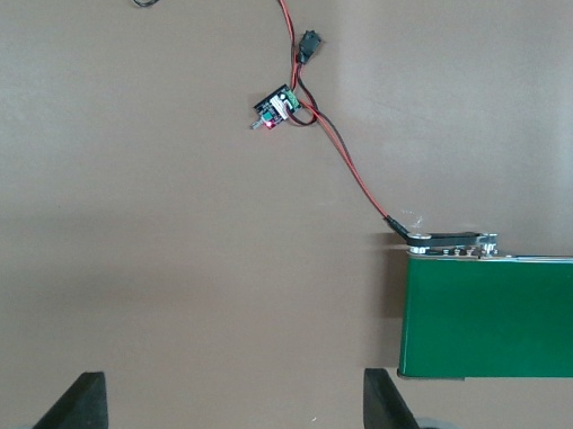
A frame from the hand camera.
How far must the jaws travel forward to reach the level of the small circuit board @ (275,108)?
39.2 centimeters
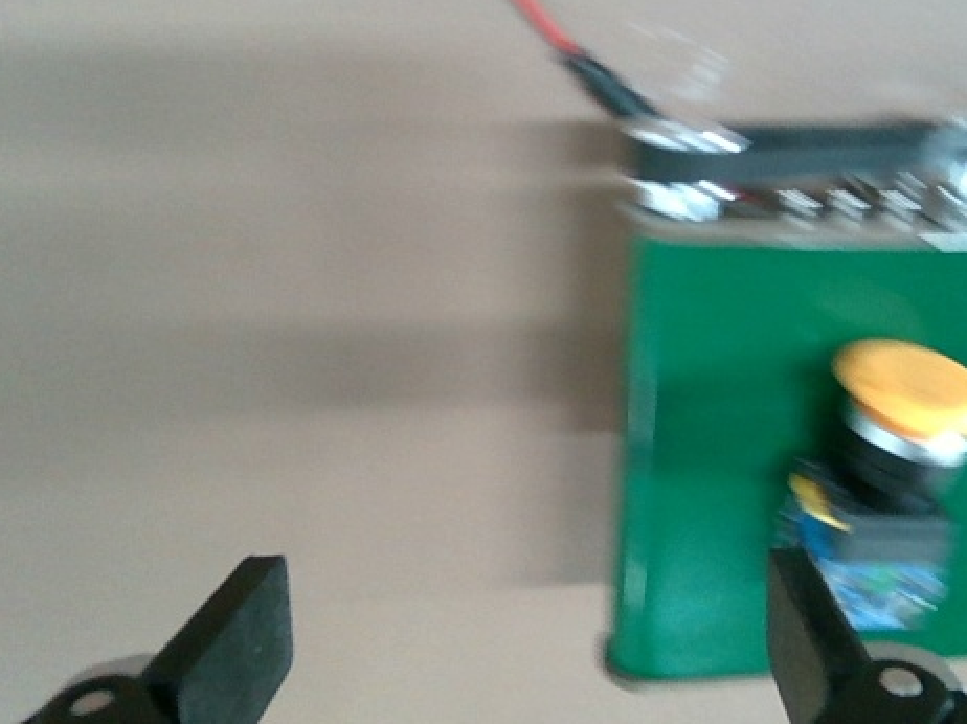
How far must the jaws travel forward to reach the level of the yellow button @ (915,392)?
5.6 centimeters
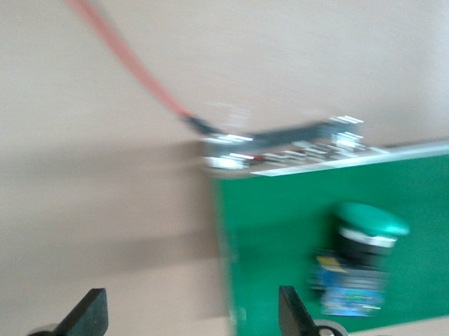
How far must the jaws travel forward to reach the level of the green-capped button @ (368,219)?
4.1 centimeters
